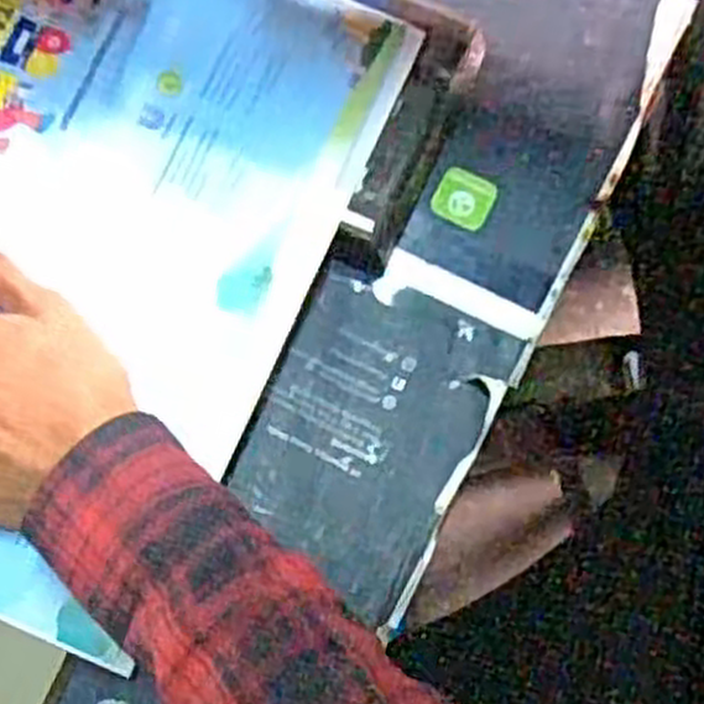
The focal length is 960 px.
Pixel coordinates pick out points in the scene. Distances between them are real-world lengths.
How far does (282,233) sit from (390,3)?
11.5cm

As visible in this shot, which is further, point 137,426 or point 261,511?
point 261,511

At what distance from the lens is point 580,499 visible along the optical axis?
58.2 centimetres

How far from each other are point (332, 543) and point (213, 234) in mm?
143

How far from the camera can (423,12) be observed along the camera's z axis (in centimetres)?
45.9

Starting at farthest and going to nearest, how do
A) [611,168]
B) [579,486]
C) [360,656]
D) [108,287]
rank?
[579,486] → [611,168] → [108,287] → [360,656]

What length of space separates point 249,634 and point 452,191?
24.3 cm

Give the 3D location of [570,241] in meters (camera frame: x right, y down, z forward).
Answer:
(0.099, -0.047, 0.465)

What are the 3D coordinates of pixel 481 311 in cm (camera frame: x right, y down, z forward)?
(5.7, -1.6, 45.0)

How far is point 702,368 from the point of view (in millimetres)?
547

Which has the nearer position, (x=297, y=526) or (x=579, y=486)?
(x=297, y=526)

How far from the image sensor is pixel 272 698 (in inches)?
11.34

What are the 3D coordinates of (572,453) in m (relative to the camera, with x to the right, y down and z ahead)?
(0.135, 0.064, 0.605)

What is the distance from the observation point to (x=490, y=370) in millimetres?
442

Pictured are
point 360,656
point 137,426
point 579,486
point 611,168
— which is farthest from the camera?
point 579,486

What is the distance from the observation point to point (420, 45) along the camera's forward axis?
0.46 m

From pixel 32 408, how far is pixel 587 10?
31.2cm

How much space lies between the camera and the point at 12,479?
0.35 m

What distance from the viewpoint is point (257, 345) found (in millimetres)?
416

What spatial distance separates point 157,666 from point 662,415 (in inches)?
14.01

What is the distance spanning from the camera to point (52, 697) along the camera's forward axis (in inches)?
15.19

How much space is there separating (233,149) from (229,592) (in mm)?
210

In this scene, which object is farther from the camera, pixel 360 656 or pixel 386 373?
pixel 386 373
